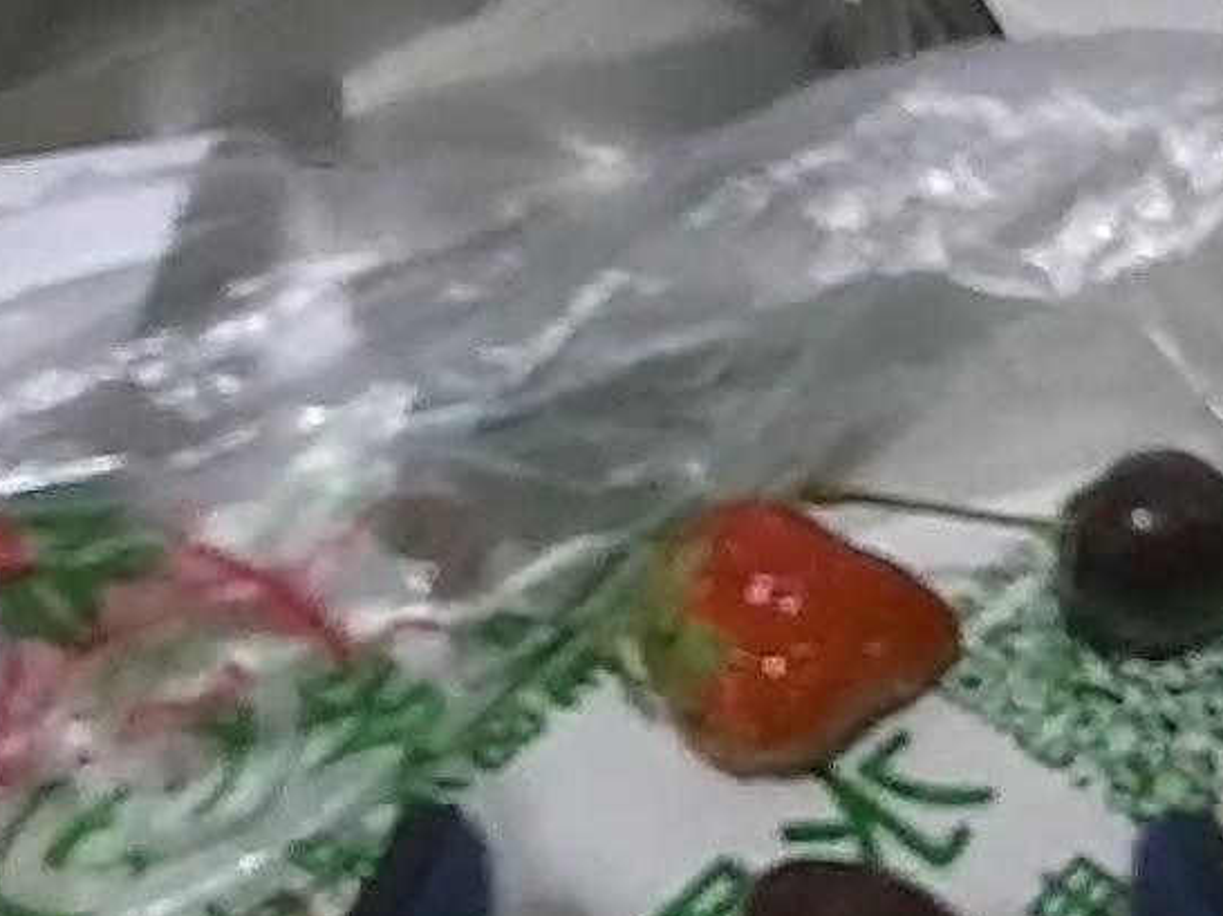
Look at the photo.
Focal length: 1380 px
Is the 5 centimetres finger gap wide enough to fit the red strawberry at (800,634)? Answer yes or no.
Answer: yes
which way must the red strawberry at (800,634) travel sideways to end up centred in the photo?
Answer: left
